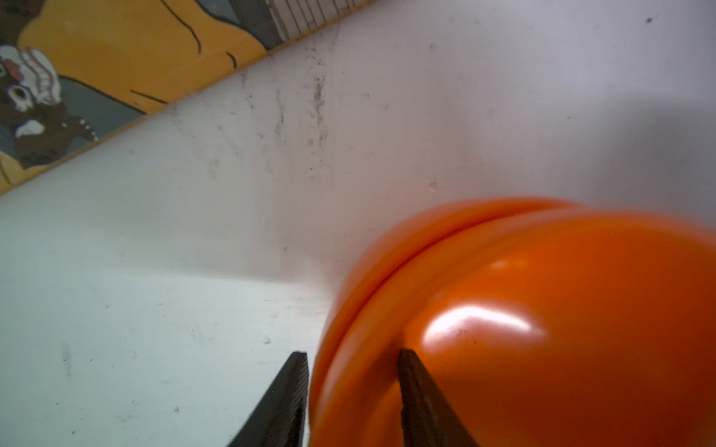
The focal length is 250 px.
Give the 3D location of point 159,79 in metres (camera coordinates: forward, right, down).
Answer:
(0.090, -0.069, -0.047)

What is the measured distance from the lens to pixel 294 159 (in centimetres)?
10.6

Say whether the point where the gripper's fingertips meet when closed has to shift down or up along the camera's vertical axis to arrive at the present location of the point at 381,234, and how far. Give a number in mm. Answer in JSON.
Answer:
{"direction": "up", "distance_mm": 44}

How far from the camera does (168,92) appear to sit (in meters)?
0.091

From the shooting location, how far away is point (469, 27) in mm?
103

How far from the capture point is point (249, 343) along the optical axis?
123mm

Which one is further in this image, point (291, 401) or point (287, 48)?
point (287, 48)

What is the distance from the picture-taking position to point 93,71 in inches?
3.38

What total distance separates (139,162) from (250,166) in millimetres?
42

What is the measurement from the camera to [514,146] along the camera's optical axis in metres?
0.117

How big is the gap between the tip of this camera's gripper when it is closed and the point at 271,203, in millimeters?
69

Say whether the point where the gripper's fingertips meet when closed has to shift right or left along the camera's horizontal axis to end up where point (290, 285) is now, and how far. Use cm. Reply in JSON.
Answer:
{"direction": "left", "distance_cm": 3.0}

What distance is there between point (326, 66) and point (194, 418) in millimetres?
171

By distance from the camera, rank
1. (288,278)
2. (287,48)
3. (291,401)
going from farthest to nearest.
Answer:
1. (288,278)
2. (287,48)
3. (291,401)

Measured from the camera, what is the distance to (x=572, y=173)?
124 mm

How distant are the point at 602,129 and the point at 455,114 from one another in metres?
0.076

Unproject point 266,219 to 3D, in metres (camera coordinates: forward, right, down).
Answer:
(0.110, -0.038, 0.000)

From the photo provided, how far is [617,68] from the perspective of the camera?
0.115 m

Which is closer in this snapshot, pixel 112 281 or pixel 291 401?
pixel 291 401

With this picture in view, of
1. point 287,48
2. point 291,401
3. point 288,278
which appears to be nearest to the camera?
point 291,401

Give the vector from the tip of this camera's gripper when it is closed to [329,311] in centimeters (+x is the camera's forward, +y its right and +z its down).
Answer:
(2.8, -1.2, -0.9)

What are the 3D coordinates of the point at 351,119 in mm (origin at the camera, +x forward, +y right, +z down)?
(105, -1, -40)

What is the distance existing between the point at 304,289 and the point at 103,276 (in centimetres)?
8.5

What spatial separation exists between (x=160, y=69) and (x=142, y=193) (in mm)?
45

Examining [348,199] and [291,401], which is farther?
[348,199]

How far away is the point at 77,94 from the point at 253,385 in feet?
0.443

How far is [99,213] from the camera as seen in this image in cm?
10.1
